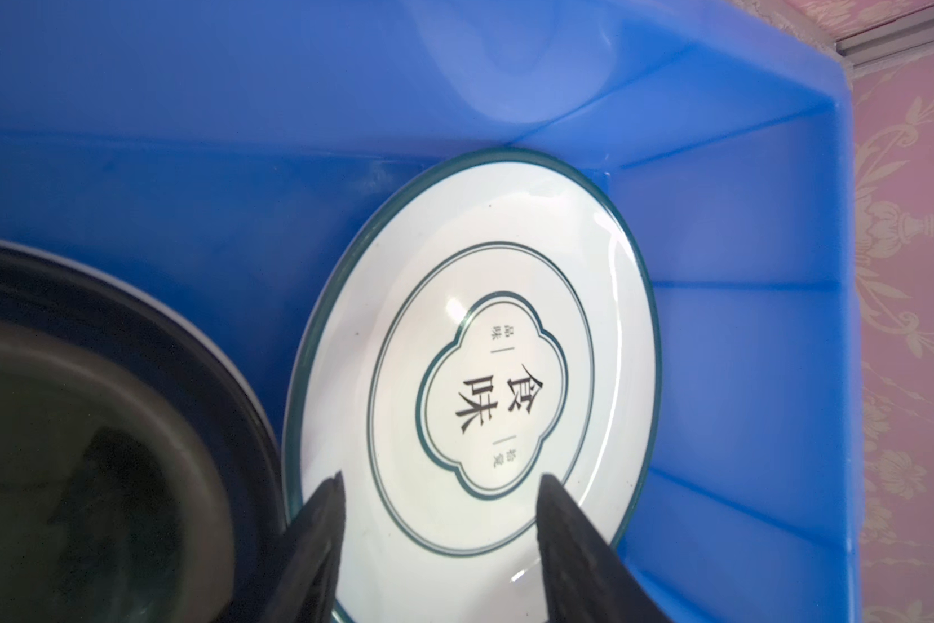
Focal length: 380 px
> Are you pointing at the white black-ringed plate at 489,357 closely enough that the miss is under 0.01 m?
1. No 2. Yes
1
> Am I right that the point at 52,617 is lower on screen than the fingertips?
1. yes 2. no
1
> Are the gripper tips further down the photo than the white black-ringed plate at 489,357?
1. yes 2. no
1
